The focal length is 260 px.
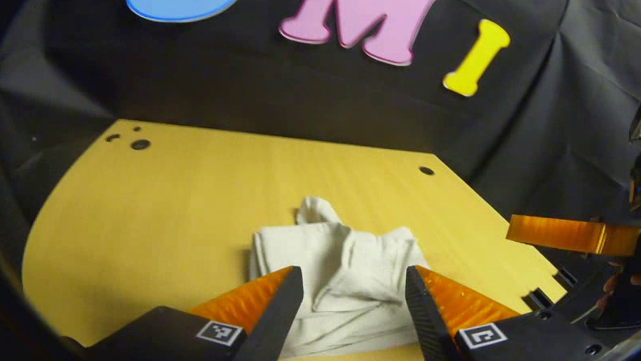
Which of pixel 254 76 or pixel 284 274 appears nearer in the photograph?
pixel 284 274

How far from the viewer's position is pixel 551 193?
73.4 cm

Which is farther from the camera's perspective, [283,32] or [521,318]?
[283,32]

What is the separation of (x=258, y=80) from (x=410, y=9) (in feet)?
1.306

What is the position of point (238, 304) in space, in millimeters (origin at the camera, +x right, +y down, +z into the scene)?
(-38, 63, 100)

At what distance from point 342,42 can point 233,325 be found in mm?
570

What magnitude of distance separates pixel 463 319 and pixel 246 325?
82 mm

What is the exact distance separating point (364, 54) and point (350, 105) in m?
0.161

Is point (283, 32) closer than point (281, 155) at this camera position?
Yes

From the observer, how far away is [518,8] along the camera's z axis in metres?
0.373

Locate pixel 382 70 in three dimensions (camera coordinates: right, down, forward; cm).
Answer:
(14.3, -30.1, 55.6)

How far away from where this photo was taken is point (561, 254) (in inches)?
26.54

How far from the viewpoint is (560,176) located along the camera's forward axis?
691mm

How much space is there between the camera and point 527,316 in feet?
0.189

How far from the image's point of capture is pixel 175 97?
0.560 metres

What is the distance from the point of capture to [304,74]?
549 mm

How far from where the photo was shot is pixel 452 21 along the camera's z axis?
439mm
